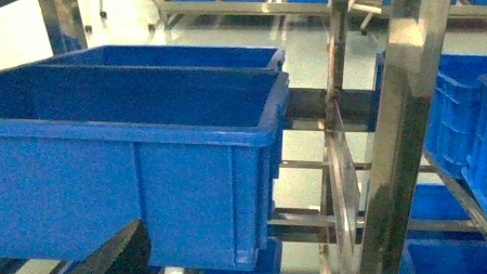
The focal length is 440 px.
Query: Estimate the left/right move needed to align the gripper with the crate @ [58, 154]. Answer in m. No need to be exact.
Result: left by 0.25
Query: How much approach distance remains between the fingertips and the crate @ [58, 154], in m? No need to be exact.
Result: 0.30
